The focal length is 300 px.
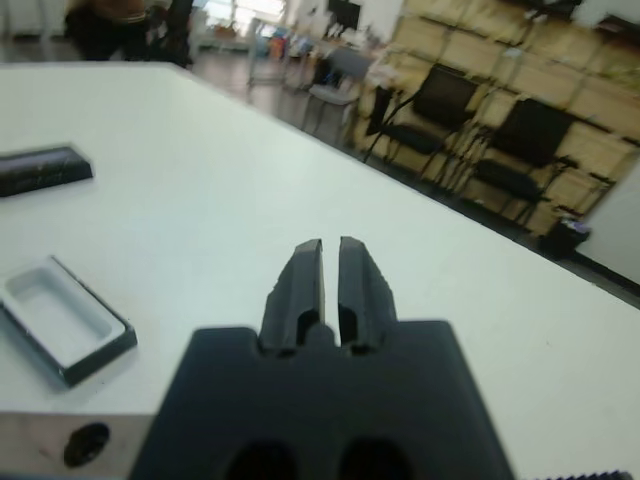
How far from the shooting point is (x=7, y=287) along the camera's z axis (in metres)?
0.213

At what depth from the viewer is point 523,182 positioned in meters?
2.096

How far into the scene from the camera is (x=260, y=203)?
432 millimetres

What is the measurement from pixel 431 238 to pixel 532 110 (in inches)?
88.06

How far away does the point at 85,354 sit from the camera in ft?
0.629

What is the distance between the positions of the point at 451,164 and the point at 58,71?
7.978ft

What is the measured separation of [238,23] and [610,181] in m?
4.458

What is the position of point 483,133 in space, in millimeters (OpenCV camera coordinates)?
(1165, -936, 2249)

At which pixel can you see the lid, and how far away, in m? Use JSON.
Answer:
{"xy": [40, 168], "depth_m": 0.318}

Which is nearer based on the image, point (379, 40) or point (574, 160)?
point (574, 160)

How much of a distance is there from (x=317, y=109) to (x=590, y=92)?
91.12 inches

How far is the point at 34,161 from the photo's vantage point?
32.4 cm

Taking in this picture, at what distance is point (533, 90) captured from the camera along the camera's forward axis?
215.7 cm

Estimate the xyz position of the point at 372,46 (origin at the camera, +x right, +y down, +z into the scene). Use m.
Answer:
(0.478, -2.369, 3.332)

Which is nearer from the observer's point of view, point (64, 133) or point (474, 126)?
point (64, 133)

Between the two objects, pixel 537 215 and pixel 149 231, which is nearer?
pixel 149 231

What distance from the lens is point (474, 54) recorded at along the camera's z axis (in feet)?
7.893

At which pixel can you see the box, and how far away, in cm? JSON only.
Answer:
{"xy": [60, 319], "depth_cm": 21.4}

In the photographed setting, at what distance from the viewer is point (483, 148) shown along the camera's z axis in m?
2.266
